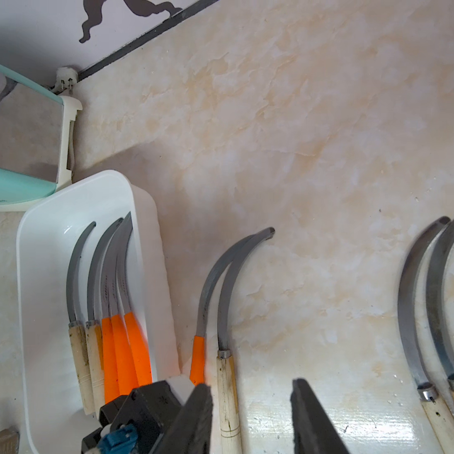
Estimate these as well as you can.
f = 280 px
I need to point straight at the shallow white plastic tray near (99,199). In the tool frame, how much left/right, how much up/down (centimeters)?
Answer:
left 24.3; down 5.5
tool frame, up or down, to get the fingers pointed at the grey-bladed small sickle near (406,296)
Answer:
down
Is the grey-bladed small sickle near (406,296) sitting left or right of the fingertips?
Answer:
right
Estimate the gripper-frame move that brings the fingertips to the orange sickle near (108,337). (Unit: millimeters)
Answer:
left 228; down 235; forward 264
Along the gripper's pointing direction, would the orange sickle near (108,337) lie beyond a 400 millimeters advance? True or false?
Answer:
False
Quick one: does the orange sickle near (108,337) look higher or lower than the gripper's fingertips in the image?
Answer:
Higher
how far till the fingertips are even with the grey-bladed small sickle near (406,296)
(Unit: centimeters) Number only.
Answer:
18.2
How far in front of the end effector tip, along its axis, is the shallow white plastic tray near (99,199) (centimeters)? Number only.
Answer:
35.5
